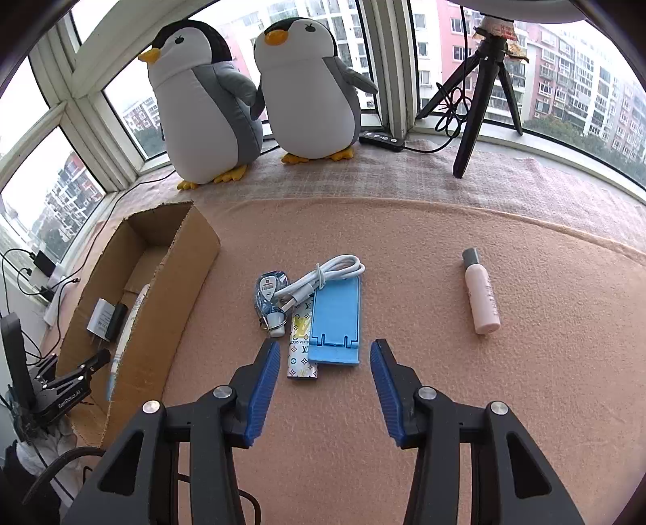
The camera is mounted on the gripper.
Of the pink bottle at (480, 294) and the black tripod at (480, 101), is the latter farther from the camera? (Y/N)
Y
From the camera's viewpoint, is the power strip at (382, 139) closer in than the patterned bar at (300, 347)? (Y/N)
N
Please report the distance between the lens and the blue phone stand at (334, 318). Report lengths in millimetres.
Close to 186 mm.
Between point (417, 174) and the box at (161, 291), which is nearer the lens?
It looks like the box at (161, 291) is nearer.
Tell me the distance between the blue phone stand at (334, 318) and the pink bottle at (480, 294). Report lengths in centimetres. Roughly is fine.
Straight line: 11 cm.
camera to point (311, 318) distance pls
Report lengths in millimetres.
Its depth is about 185 mm.
